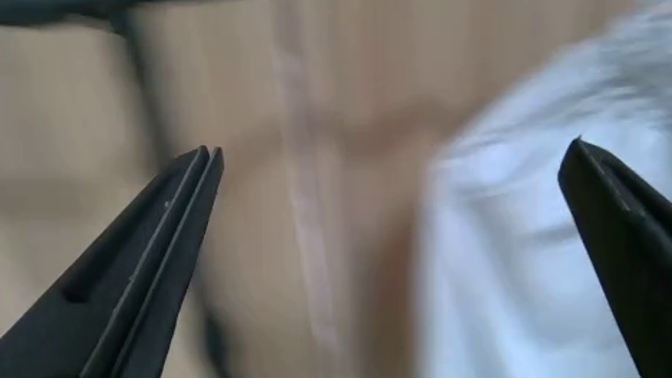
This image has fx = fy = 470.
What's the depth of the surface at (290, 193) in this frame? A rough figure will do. Close to 624 mm.
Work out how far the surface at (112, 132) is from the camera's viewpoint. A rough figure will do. Looks like 532 mm.
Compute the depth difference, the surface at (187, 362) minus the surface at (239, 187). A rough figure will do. 131 mm.
